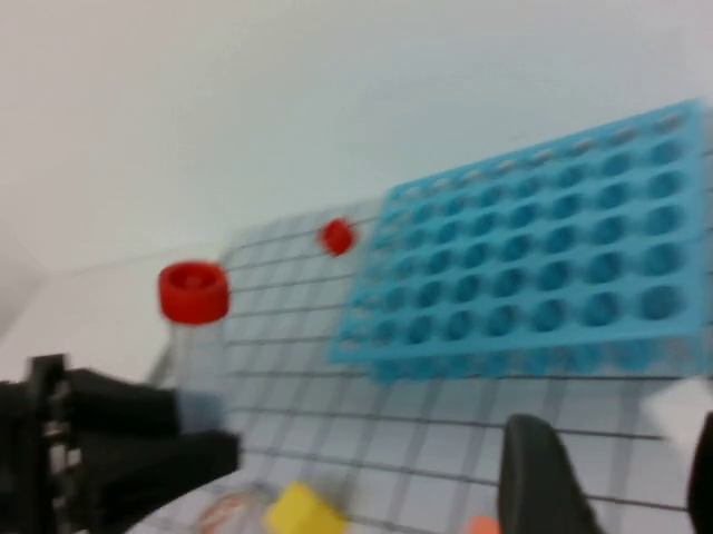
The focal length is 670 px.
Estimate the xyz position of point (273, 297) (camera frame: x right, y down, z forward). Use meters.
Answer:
(-0.077, 0.023, 0.693)

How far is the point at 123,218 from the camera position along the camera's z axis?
97.3 cm

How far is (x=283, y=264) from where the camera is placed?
0.725 meters

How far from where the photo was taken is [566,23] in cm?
47.8

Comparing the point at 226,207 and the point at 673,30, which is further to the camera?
the point at 226,207

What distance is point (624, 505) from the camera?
35.1 centimetres

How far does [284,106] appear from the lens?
65.7 cm

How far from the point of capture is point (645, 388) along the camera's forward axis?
0.385m

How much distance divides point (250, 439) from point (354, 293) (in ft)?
0.517

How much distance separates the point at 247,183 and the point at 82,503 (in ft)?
1.782

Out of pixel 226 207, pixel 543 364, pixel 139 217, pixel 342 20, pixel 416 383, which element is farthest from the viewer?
pixel 139 217

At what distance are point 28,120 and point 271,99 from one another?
0.391 meters

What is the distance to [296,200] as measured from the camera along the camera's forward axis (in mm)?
773

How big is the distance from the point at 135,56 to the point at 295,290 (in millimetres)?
289

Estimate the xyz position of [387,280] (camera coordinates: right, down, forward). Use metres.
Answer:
(0.030, 0.004, 0.518)

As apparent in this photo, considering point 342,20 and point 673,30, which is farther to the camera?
point 342,20

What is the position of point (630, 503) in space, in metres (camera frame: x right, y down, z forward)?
(0.146, 0.118, 0.351)

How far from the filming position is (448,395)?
469mm

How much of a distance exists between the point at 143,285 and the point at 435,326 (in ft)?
1.928

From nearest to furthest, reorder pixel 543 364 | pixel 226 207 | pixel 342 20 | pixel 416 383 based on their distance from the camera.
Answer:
pixel 543 364
pixel 416 383
pixel 342 20
pixel 226 207

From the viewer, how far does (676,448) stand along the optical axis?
348mm

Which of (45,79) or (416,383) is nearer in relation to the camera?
(416,383)

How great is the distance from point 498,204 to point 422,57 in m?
0.140
